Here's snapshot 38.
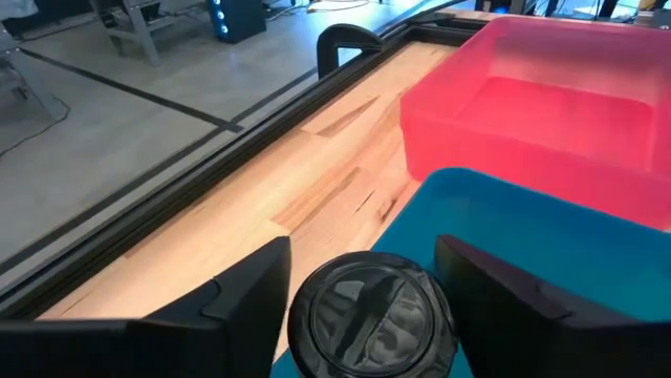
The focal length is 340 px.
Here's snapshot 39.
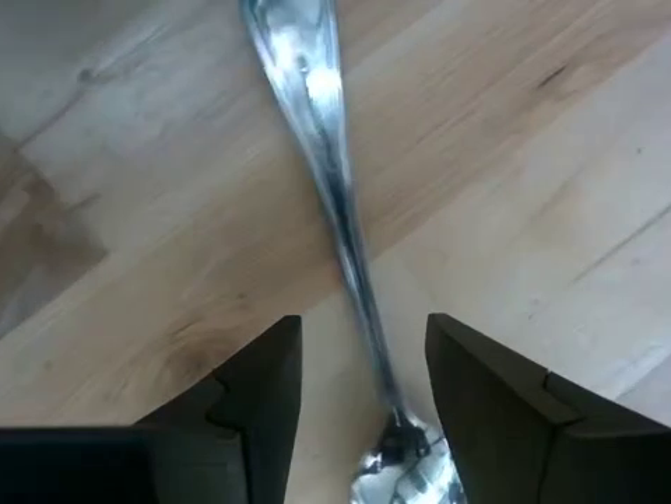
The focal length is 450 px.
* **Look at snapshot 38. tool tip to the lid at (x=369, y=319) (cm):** 2.8
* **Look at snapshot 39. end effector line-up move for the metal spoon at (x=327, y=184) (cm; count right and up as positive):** (-1.1, 3.2)
